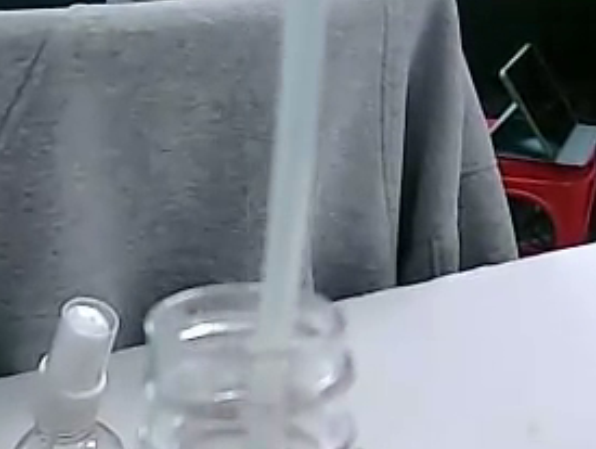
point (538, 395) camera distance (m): 0.554
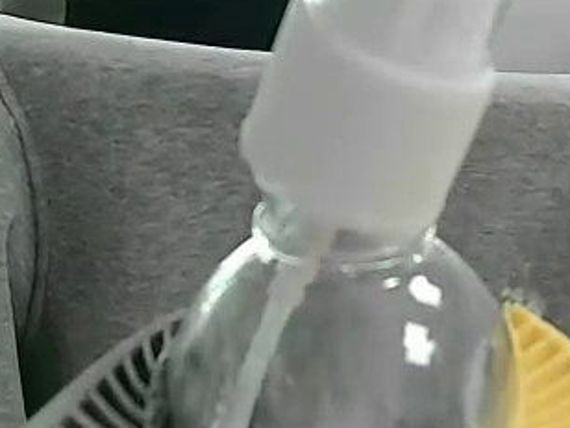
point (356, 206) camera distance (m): 0.085
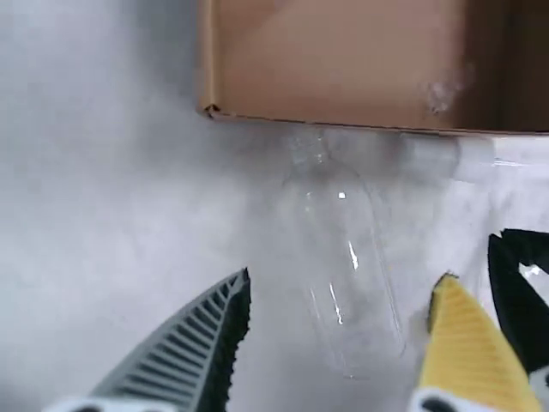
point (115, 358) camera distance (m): 0.195
